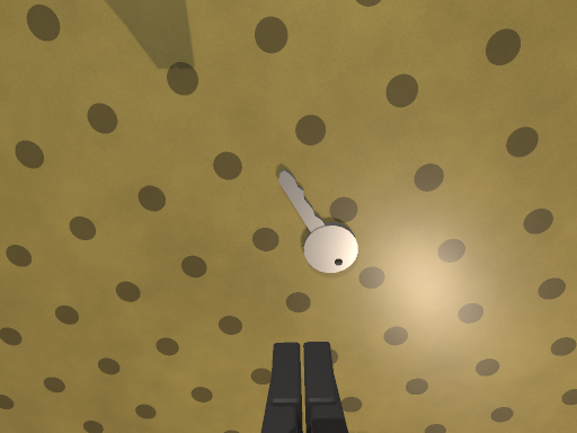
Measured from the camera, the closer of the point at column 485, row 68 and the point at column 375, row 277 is the point at column 485, row 68.
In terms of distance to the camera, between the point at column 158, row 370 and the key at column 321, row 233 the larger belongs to the point at column 158, row 370.
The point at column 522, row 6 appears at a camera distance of 0.144 metres.
